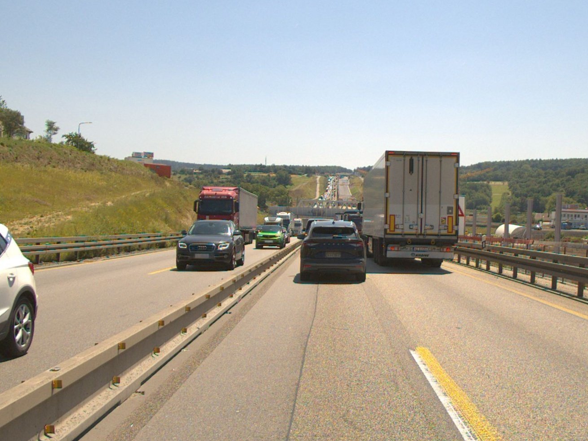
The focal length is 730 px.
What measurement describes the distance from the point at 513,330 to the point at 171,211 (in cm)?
7079

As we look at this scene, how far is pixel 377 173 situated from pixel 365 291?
13095 millimetres

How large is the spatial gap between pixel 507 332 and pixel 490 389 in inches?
148

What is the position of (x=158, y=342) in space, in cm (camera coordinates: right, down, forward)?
(-143, 124, 780)

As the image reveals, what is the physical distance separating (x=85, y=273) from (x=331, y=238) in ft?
25.5

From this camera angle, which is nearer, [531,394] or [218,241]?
[531,394]

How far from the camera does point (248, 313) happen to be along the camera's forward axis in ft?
40.7

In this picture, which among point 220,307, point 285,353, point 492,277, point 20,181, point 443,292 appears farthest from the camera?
point 20,181

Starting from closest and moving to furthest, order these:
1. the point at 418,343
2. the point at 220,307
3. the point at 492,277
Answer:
the point at 418,343
the point at 220,307
the point at 492,277

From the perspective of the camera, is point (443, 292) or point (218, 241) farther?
point (218, 241)

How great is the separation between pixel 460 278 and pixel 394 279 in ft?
7.27

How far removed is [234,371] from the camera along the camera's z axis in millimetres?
7474

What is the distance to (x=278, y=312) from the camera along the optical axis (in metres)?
12.6

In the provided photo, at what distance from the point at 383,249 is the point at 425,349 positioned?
60.5 ft

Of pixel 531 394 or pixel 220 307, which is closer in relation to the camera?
pixel 531 394

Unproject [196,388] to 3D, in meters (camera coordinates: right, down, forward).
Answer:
(-0.89, 1.46, 6.70)

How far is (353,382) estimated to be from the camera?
23.1 feet

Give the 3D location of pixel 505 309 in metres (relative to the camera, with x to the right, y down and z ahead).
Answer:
(3.98, 1.59, 13.41)

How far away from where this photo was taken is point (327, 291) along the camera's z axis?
16330 millimetres

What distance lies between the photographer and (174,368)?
7.74m

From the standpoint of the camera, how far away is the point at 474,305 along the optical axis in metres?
14.0

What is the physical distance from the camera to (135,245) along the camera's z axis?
40.0m

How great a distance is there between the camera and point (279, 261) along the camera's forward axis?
27.0 metres
